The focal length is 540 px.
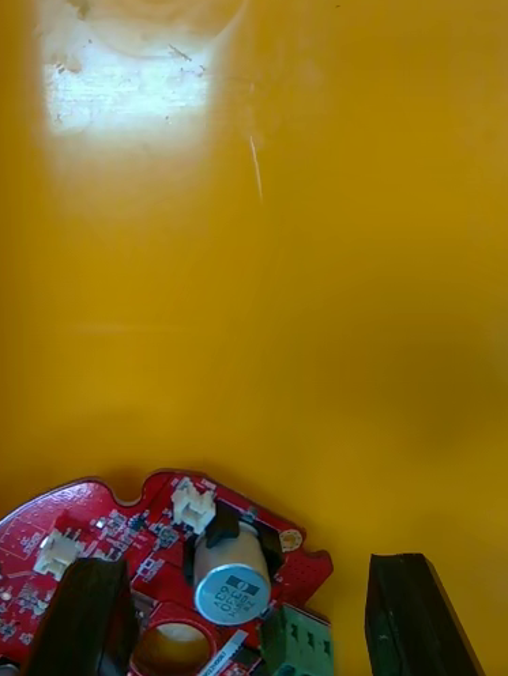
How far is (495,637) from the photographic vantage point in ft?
0.46

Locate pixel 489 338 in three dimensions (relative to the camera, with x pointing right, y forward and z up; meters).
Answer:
(0.054, 0.123, 0.000)

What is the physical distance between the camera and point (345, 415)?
127 mm

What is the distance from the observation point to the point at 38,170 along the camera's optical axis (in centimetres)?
11.6

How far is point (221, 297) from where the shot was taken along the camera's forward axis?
12.1 centimetres

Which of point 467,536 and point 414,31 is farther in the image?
point 467,536

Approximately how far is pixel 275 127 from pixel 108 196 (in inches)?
1.56

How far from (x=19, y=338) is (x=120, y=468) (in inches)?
1.54

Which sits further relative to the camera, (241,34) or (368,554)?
(368,554)

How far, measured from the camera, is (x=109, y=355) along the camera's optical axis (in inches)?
4.91

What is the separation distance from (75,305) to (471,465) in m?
0.10

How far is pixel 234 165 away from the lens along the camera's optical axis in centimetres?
11.5

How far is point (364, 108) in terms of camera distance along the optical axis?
112mm

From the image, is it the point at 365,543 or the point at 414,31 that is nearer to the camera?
the point at 414,31

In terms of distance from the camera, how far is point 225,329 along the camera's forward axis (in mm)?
123

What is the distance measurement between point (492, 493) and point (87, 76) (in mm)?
134

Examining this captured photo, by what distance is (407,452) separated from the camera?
129 mm

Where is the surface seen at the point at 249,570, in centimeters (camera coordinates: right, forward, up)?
(-0.1, 10.6, -4.6)

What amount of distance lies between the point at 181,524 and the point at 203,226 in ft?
0.21

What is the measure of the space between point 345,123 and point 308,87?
0.035ft

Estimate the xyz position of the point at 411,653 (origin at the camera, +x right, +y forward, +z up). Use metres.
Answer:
(0.023, 0.079, -0.047)
